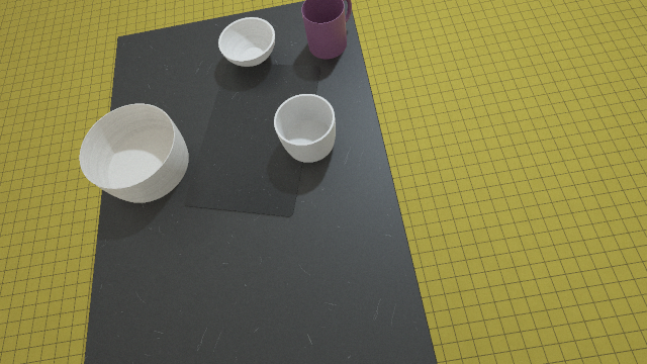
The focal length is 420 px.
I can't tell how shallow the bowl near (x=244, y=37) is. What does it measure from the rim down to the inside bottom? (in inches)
2.2 inches
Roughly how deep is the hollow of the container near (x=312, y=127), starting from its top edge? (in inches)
3.0 inches
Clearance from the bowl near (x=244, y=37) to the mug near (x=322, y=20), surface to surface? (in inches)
2.8 inches
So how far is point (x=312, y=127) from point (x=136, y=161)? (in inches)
15.5 inches
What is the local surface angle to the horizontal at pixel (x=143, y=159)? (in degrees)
0°
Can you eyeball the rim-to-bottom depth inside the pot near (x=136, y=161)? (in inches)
3.3 inches
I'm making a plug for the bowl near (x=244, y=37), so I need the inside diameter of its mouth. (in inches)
4.8 inches
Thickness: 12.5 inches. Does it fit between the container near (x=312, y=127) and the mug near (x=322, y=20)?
No
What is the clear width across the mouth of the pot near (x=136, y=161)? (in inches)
7.6 inches
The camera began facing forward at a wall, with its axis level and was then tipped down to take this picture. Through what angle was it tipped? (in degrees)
64°
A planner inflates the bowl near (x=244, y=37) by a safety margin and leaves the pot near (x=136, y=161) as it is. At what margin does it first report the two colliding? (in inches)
7.5 inches
